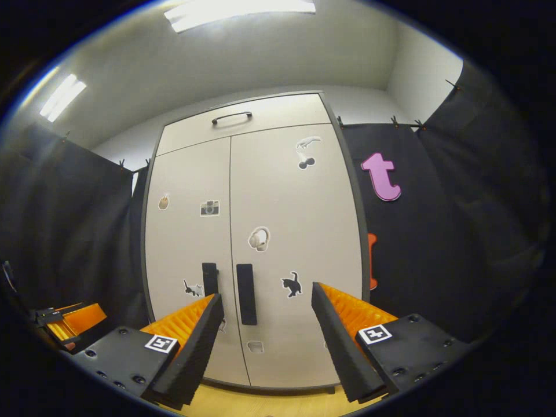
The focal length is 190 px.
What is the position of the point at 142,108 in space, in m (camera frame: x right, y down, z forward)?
(-1.643, -1.456, 1.541)

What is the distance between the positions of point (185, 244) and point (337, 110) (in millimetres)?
1693

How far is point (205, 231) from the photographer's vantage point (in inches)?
14.86

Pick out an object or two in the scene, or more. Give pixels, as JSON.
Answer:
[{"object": "yellowish wooden floor", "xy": [260, 405]}]

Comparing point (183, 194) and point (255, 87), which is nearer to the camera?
point (183, 194)

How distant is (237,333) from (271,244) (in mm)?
238

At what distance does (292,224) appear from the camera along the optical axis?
361mm

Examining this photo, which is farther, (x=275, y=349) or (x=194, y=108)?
(x=194, y=108)

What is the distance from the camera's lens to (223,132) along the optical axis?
470mm

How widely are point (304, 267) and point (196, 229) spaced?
249 mm

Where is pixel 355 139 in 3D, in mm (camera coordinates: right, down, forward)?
(407, -401, 850)

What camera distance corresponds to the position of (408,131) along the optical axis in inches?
33.10

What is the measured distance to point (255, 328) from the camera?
1.008ft

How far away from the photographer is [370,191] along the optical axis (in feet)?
2.491

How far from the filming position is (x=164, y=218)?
40.5 centimetres

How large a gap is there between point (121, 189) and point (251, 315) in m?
1.227

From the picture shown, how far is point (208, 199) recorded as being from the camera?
1.315 feet

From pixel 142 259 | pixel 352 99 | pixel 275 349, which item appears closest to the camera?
pixel 275 349
